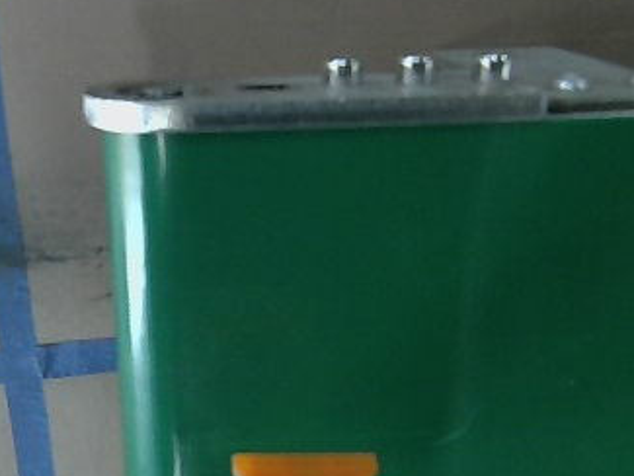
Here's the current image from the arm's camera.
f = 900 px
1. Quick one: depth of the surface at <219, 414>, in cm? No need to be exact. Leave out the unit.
18
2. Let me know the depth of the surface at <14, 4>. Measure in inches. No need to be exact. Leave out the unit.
8
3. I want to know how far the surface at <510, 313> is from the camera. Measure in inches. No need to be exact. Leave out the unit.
7
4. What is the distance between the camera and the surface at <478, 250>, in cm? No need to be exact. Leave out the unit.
18
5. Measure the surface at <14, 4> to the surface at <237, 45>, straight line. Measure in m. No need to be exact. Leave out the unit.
0.05
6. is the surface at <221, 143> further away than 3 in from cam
yes
